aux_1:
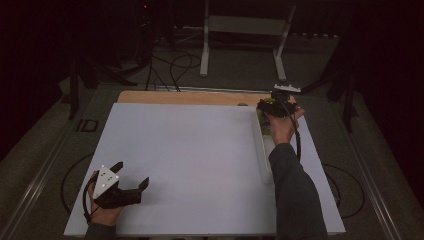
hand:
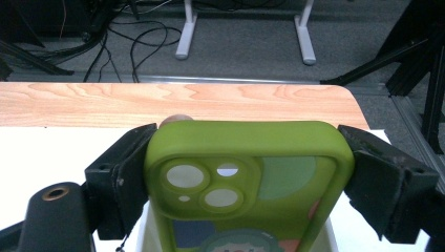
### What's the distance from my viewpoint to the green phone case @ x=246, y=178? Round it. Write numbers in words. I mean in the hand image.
Eight centimetres

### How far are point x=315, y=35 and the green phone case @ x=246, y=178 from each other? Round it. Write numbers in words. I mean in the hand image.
One hundred sixty-nine centimetres

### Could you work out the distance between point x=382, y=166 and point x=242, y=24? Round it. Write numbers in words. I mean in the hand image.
One hundred sixty-nine centimetres

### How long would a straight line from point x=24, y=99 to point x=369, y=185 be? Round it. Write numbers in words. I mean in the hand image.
Forty-one centimetres

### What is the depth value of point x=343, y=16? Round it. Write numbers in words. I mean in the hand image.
One hundred sixty-seven centimetres

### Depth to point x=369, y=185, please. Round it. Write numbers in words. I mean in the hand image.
Seven centimetres

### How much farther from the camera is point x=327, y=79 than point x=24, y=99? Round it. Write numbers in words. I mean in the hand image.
Ninety-five centimetres

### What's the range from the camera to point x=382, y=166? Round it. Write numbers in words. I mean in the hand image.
Seven centimetres

